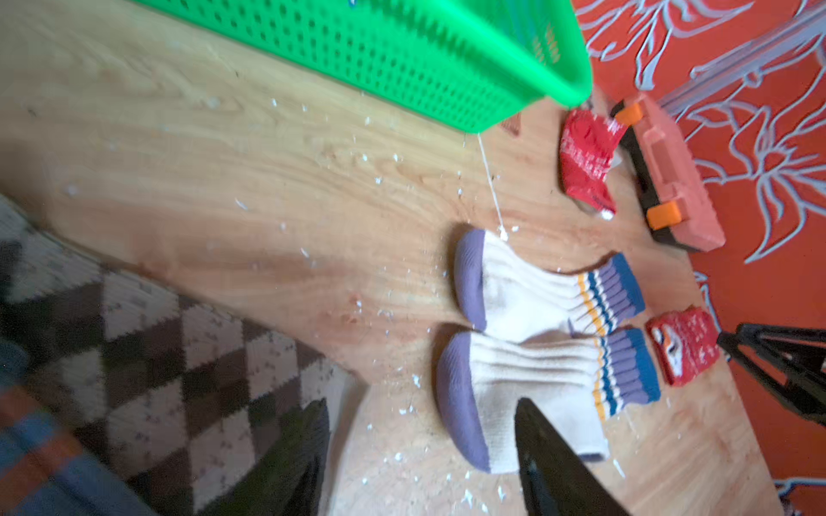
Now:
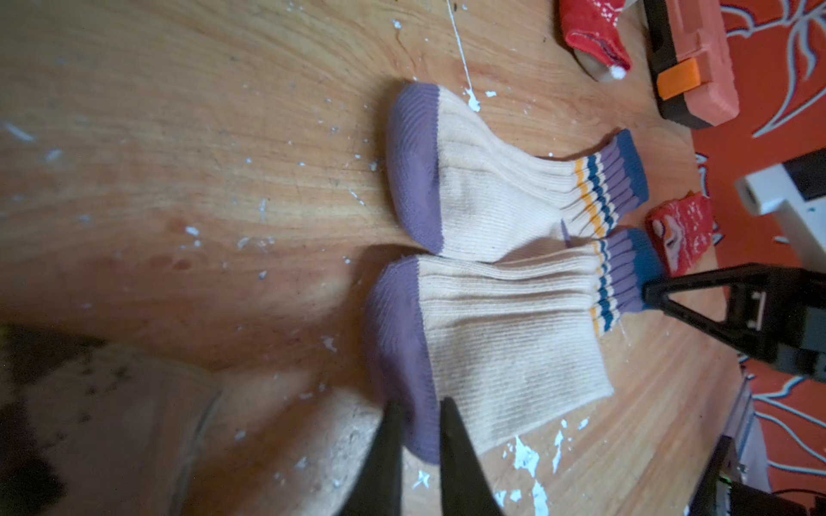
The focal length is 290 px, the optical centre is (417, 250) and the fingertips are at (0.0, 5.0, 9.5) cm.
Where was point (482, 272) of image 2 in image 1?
[510, 349]
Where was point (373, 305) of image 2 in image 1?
[446, 359]
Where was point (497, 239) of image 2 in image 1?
[521, 327]
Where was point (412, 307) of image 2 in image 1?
[467, 365]
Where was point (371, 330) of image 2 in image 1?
[444, 374]
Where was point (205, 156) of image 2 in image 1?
[367, 265]
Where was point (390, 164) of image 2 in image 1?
[457, 274]
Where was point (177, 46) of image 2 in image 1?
[360, 210]
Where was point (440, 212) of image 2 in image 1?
[484, 305]
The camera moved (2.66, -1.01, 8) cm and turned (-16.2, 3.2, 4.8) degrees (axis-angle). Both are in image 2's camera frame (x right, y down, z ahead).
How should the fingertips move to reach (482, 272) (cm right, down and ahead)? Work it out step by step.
Match in image 1: (510, 349)
Lens distortion: small, but non-square pixels can throw off triangulation
Estimated depth: about 14.4 cm
Right of the camera = (x - centre x) * depth / focal length = (482 - 417) * 14.4 / 290 = 3.2 cm
Down from the camera = (y - centre y) * depth / focal length = (272 - 250) * 14.4 / 290 = 1.1 cm
From the fingertips = (right, down, depth) - fingertips = (3.2, 1.1, 14.4) - (0.0, 5.0, 9.5) = (3.2, -3.9, 4.9) cm
Between the fingers? no
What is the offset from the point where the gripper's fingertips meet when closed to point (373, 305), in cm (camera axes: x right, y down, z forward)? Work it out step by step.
Match in image 1: (446, 359)
Lens distortion: small
Without the rotation = (446, 359) rotated by (16.2, -3.2, -4.8) degrees = (433, 270)
Shift in x = 433 - 373 = 60 px
Pixels from centre = 433 - 417 = 16 px
Depth = (focal length * move right - pixels from centre * move ahead) / shift = (290 * 2.66 - 16 * 8) / 60 = (771.4 - 128) / 60 = 643.4 / 60 = 10.7 cm
Right of the camera = (x - centre x) * depth / focal length = (373 - 417) * 10.7 / 290 = -1.6 cm
Down from the camera = (y - centre y) * depth / focal length = (305 - 250) * 10.7 / 290 = 2.0 cm
From the fingertips = (right, down, depth) - fingertips = (-1.6, 2.0, 10.7) - (0.0, 5.0, 9.5) = (-1.6, -3.0, 1.2) cm
Between the fingers? no
